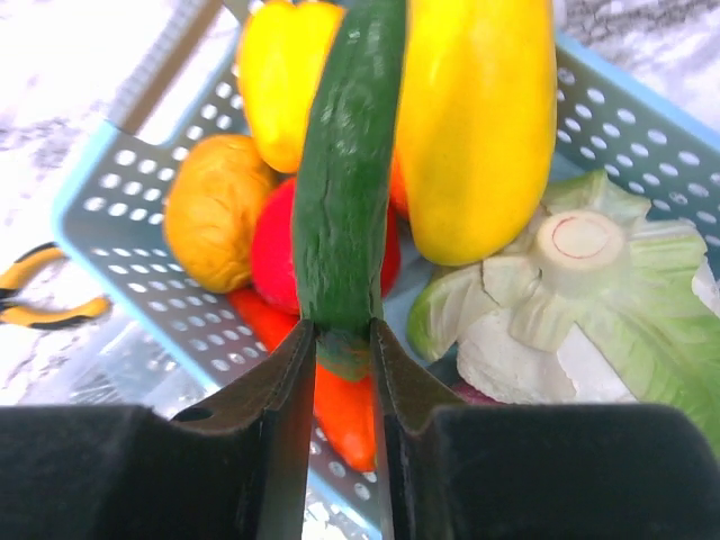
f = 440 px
Give the depth of the yellow pepper near column 286, row 39 relative to the camera. Use cm. Return JSON.
Answer:
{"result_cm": 20.7}
sideways move needed to align with the yellow pepper near column 286, row 39 in cm? Return JSON. Count right as positive.
Answer:
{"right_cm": -2.9}
